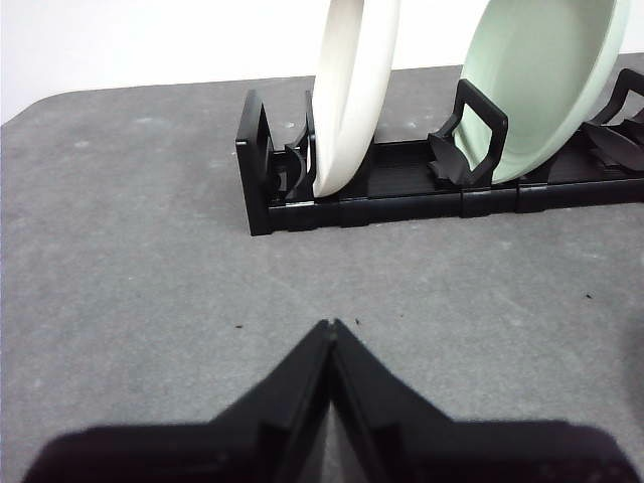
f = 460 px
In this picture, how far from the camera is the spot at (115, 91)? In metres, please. Estimated at 0.675 metres.
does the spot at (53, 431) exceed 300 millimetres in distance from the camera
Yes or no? no
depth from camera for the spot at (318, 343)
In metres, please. The depth is 0.112 metres.
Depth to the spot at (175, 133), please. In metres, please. 0.535 metres from the camera.
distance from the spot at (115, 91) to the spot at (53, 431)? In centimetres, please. I'd say 57.5 centimetres.
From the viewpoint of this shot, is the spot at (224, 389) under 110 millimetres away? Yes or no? no
